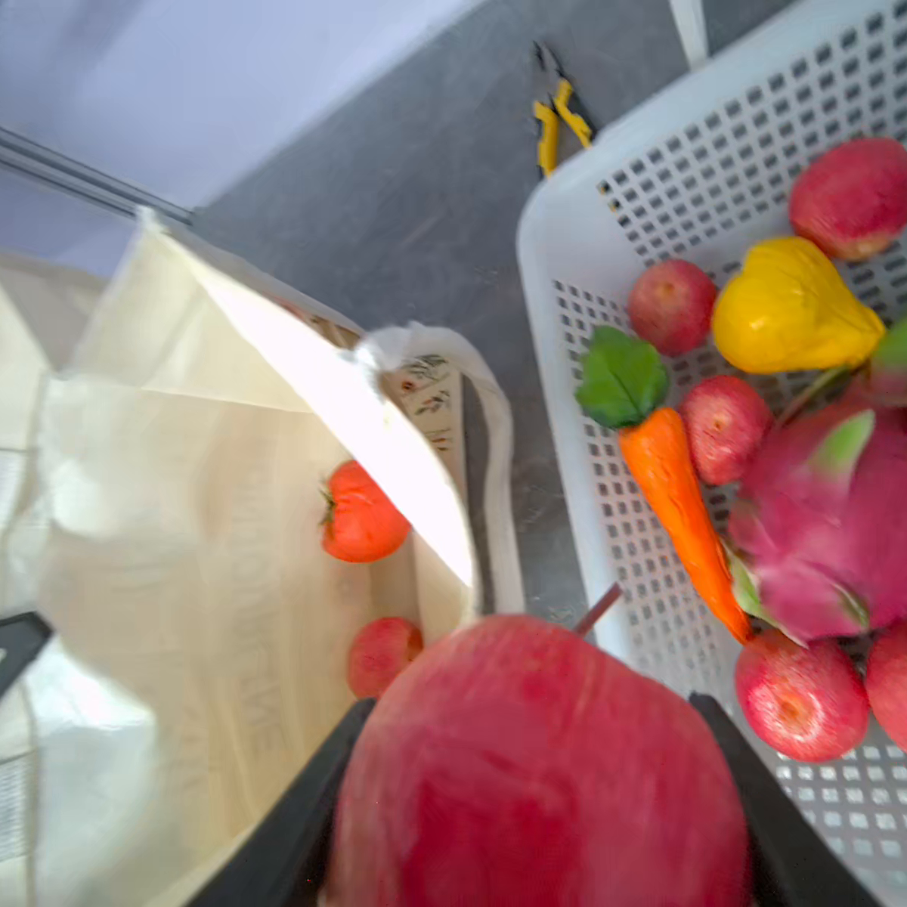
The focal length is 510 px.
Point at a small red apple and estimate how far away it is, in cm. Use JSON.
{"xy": [381, 656], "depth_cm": 38.4}
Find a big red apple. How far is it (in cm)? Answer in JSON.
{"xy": [534, 769], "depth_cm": 6.0}
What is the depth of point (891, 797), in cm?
22.9
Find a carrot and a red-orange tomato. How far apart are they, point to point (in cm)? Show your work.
Carrot: pixel (668, 478), depth ≈ 27.0 cm
Red-orange tomato: pixel (360, 515), depth ≈ 37.8 cm
Gap in the image plane ≈ 20.2 cm
Depth gap = 37.8 − 27.0 = 10.8 cm
Total distance = √(gap in the image plane² + depth gap²) = √(20.2² + 10.8²) = 22.9 cm
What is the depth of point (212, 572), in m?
0.339
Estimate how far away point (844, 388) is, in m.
0.271
